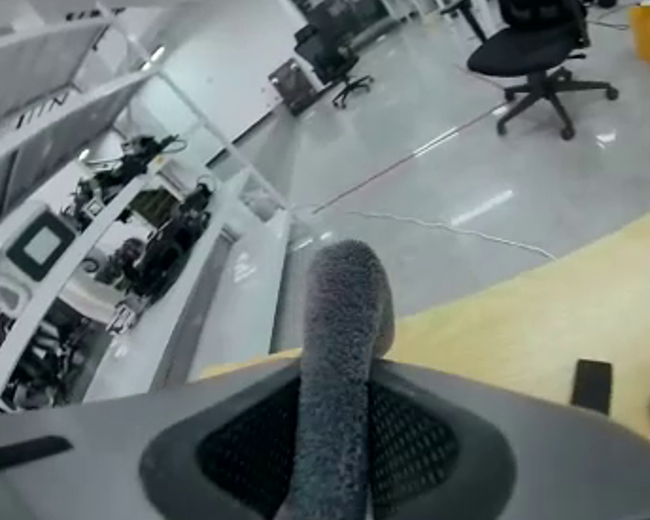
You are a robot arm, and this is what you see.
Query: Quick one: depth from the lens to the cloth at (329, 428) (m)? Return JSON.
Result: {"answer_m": 0.08}
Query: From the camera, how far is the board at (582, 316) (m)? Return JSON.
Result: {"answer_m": 0.16}
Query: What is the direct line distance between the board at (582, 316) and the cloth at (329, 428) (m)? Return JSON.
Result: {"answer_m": 0.20}
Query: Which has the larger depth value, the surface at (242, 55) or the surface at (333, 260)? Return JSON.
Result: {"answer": "surface at (242, 55)"}
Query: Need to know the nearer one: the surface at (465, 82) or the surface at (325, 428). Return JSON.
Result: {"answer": "surface at (325, 428)"}
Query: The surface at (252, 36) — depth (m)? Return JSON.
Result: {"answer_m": 3.87}
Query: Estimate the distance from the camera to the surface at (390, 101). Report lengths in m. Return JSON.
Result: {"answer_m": 2.56}
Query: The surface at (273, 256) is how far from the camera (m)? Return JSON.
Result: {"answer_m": 1.77}
